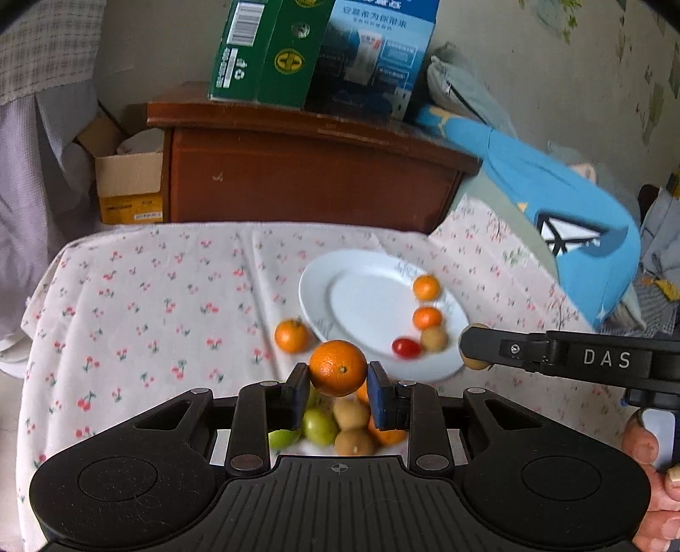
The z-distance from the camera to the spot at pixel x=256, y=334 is 286 mm.
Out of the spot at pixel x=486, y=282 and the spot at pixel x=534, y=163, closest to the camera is the spot at pixel x=534, y=163.
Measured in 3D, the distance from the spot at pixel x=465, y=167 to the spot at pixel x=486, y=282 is 188 mm.
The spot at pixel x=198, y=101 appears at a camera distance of 283 mm.
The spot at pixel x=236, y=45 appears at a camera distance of 254 mm.
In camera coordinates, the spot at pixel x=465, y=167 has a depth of 457 mm.
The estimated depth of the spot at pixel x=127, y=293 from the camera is 272 mm.
